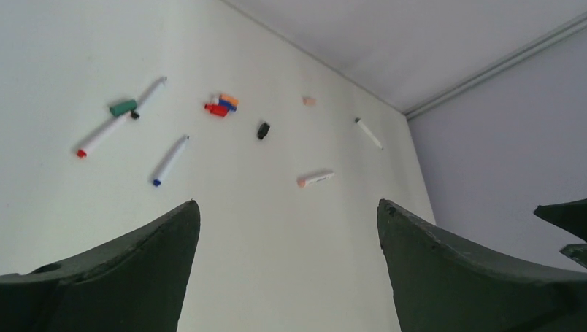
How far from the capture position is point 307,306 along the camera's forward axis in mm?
457

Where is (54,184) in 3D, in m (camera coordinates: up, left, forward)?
(-0.018, 0.235, 0.304)

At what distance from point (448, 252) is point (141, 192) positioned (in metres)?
0.35

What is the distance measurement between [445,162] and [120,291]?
1.01m

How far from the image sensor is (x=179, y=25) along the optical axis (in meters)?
0.50

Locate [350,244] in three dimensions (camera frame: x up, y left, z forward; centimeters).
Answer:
(-14.6, -10.5, 58.0)

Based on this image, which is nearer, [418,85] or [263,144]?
[263,144]

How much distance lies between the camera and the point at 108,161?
0.35 meters

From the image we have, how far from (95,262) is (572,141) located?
97.6cm

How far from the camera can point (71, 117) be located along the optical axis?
337 millimetres

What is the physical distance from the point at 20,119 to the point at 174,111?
167mm

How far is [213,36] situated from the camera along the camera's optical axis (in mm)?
543

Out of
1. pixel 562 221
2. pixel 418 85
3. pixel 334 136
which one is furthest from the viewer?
pixel 418 85

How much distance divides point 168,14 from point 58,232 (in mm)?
363

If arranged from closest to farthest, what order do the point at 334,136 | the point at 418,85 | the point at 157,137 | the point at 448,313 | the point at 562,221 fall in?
the point at 448,313 → the point at 157,137 → the point at 562,221 → the point at 334,136 → the point at 418,85

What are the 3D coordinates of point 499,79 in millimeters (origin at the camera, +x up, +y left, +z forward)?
(244, -583, 887)

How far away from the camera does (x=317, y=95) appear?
700 millimetres

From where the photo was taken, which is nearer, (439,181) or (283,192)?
(283,192)

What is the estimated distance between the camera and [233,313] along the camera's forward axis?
0.38m

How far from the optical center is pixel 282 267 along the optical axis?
45.4 cm

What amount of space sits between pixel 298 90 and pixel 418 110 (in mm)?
550

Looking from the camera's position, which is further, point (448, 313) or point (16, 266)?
point (16, 266)

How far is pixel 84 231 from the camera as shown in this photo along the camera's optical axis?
306 mm
